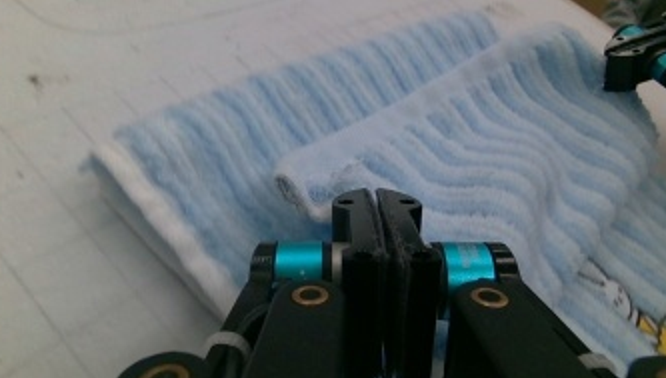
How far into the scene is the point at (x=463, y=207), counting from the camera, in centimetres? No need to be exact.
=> 17
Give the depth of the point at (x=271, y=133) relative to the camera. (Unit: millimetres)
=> 158
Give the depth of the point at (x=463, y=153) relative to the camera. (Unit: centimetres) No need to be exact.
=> 18
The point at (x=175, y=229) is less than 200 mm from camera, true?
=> Yes.
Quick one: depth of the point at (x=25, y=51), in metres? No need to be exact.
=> 0.16
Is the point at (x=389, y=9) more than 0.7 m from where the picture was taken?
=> No.
